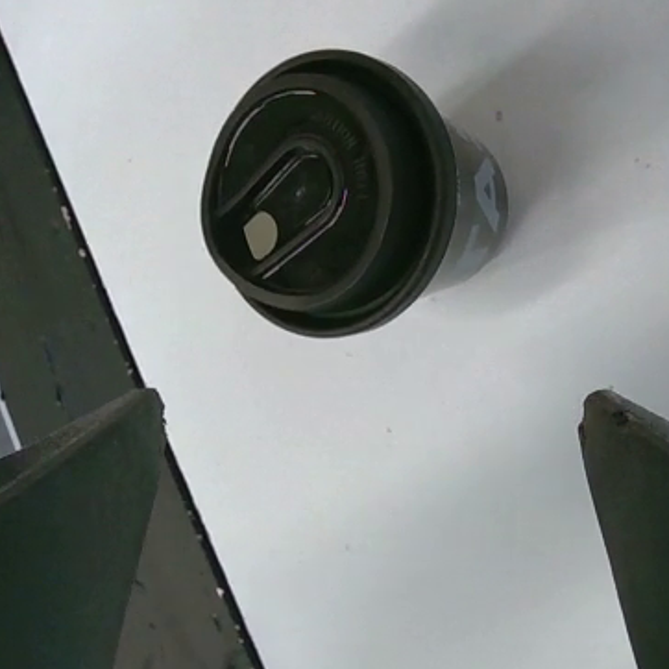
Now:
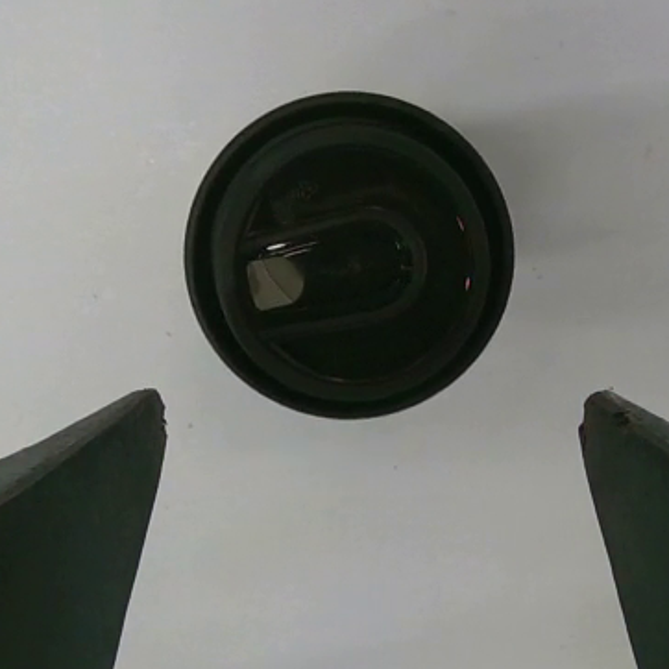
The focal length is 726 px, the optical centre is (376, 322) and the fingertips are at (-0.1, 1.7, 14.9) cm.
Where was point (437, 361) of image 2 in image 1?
[368, 256]
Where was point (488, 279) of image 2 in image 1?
[391, 173]
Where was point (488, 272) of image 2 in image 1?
[389, 166]
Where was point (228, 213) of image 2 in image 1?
[207, 191]
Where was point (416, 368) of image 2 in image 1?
[359, 266]
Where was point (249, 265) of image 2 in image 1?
[245, 227]
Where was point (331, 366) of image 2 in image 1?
[306, 284]
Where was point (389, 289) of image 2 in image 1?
[328, 201]
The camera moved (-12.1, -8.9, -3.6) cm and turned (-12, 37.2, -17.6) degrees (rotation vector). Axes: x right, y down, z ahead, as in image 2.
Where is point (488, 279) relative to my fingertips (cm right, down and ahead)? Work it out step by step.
Same point in image 1: (391, 173)
Lens distortion: small
Without the rotation = (391, 173) rotated by (12, -37.2, 17.6) degrees = (-70, -123)
Parallax in x = -70 − 488 = -558 px
Pixels from centre = -70 − 376 = -446 px
Depth = (focal length × move right − pixels from centre × move ahead) / parallax = (726 × (-12.1) − (-446) × (-3.6)) / (-558) = (-8784.6 − 1605.6) / (-558) = -10390.2 / (-558) = 18.6 cm
Right of the camera = (x − centre x) × depth / focal length = (488 − 376) × 18.6 / 726 = 2.9 cm
Down from the camera = (y − centre y) × depth / focal length = (279 − 322) × 18.6 / 726 = -1.1 cm
Offset = (right, down, depth) − fingertips = (2.9, -1.1, 18.6) − (-0.1, 1.7, 14.9) = (3.0, -2.8, 3.7) cm
If I closed now, would that point be between the fingertips? no
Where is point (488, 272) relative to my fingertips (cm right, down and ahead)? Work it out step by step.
Same point in image 1: (389, 166)
Lens distortion: small
Without the rotation = (389, 166) rotated by (12, -37.2, 17.6) degrees = (-70, -134)
Parallax in x = -70 − 488 = -558 px
Pixels from centre = -70 − 376 = -446 px
Depth = (focal length × move right − pixels from centre × move ahead) / parallax = (726 × (-12.1) − (-446) × (-3.6)) / (-558) = (-8784.6 − 1605.6) / (-558) = -10390.2 / (-558) = 18.6 cm
Right of the camera = (x − centre x) × depth / focal length = (488 − 376) × 18.6 / 726 = 2.9 cm
Down from the camera = (y − centre y) × depth / focal length = (272 − 322) × 18.6 / 726 = -1.3 cm
Offset = (right, down, depth) − fingertips = (2.9, -1.3, 18.6) − (-0.1, 1.7, 14.9) = (3.0, -3.0, 3.7) cm
If I closed now, would that point be between the fingertips? no
